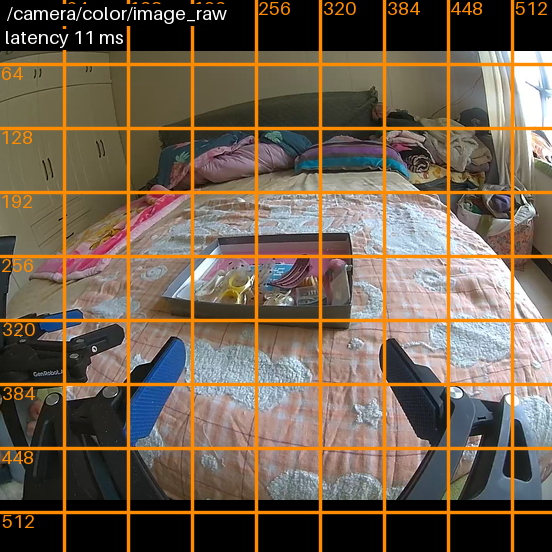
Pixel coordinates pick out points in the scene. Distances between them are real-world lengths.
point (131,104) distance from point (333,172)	2.67 meters
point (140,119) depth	2.07 meters
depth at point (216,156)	1.35 meters
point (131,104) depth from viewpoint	1.96 meters
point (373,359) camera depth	0.26 meters
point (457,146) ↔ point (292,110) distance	1.40 meters
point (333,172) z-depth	1.21 meters
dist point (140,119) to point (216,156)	1.81 meters
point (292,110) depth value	1.77 meters
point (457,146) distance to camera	1.12 meters
